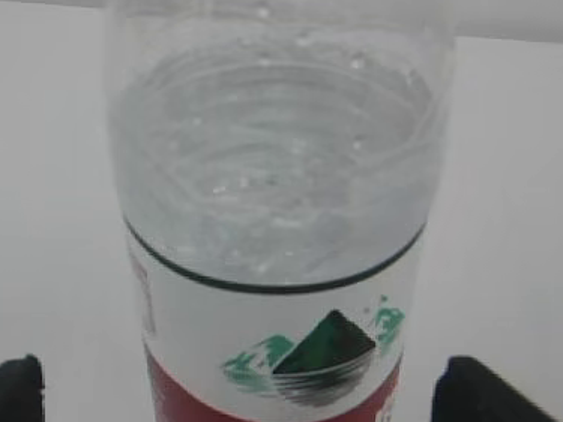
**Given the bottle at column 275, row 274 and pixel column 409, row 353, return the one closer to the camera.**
The bottle at column 275, row 274.

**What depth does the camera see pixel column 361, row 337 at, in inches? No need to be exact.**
About 6 in.

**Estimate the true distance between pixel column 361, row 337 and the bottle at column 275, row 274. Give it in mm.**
About 28 mm.

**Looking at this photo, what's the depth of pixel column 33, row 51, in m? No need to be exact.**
About 0.45 m.

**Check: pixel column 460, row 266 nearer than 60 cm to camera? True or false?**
True.

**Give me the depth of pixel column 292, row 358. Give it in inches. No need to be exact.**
About 6 in.

